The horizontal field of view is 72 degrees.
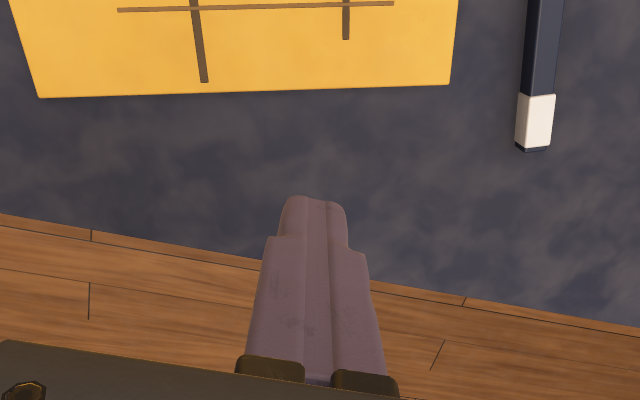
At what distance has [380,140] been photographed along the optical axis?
347 mm

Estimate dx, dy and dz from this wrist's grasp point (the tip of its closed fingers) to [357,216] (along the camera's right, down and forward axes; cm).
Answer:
(3.6, 0.2, 22.3)

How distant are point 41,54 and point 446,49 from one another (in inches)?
11.13

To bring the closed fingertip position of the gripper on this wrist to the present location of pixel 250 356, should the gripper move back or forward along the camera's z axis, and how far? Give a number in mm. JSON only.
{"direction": "back", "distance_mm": 75}

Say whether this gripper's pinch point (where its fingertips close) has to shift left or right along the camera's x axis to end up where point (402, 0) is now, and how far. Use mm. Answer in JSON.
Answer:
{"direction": "right", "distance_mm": 60}

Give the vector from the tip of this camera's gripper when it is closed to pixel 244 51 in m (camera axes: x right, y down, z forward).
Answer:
(-0.049, -0.116, 0.154)

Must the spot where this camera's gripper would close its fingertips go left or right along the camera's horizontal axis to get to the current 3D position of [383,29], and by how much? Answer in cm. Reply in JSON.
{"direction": "right", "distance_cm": 4.9}

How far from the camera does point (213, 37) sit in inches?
11.90

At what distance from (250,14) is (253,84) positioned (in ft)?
0.154

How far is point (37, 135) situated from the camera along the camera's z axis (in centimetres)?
33.0

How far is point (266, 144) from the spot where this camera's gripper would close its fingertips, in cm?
20.1

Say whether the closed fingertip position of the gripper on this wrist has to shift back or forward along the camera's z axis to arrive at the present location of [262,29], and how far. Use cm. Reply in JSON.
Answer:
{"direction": "forward", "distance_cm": 14.9}

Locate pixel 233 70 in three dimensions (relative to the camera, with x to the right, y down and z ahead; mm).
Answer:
(-62, -93, 313)

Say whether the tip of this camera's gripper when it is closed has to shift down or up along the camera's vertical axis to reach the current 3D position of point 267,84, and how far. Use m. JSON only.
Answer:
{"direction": "up", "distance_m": 0.096}

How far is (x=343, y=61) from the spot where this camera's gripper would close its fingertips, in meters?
0.197

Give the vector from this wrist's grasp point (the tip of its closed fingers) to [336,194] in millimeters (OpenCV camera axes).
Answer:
(18, -16, 213)

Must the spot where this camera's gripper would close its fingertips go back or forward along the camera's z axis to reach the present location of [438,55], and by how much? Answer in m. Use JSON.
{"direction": "forward", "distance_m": 0.163}

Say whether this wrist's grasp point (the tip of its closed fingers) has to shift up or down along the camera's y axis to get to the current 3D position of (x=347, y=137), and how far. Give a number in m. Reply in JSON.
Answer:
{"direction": "up", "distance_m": 0.061}

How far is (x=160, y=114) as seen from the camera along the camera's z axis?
0.328m

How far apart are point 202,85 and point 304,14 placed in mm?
88
